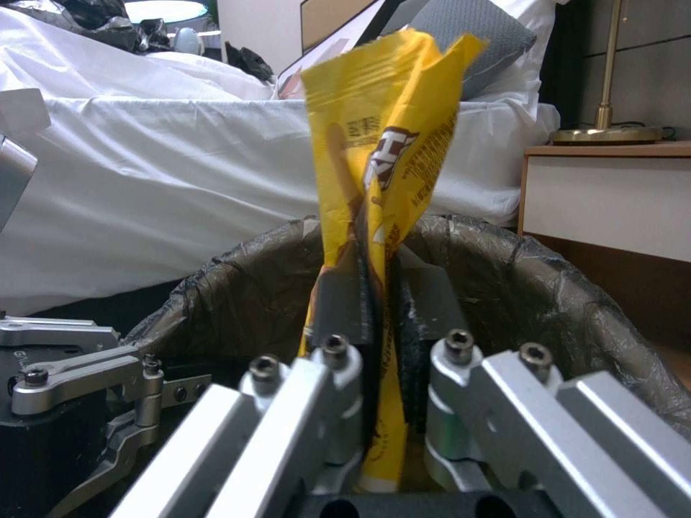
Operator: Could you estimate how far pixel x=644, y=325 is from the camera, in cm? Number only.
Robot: 90.1
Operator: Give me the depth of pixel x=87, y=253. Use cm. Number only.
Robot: 43.5
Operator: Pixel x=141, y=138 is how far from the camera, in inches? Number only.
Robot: 17.8
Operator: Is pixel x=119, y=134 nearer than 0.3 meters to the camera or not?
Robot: No
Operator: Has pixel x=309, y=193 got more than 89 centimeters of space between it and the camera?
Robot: No
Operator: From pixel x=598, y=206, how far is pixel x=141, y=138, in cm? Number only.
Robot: 81.5
